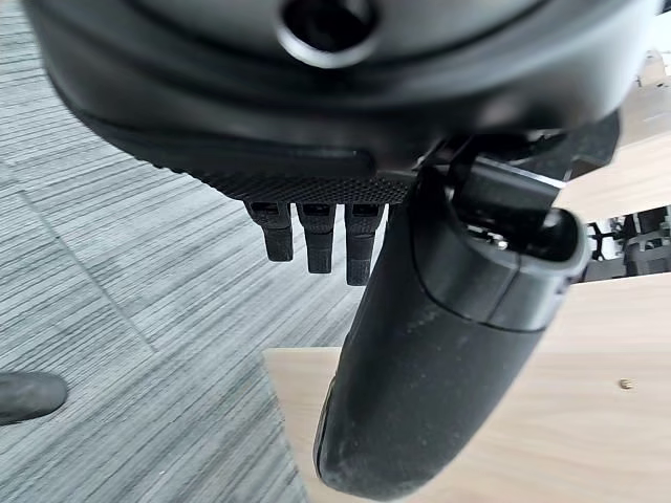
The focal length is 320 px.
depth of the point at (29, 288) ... 19.2 inches
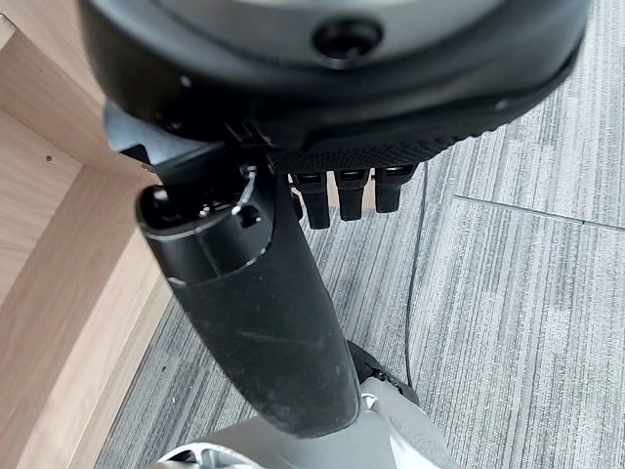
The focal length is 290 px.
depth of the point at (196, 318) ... 3.3 inches
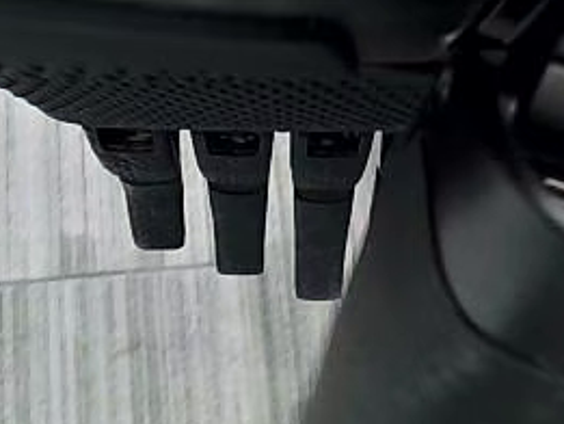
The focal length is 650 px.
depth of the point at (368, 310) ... 2.7 inches
